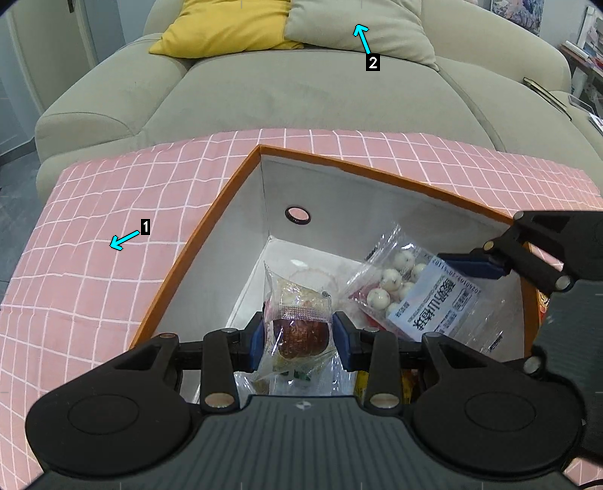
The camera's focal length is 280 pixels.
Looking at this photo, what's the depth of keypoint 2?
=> approx. 22 inches
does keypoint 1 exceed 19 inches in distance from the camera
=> nope
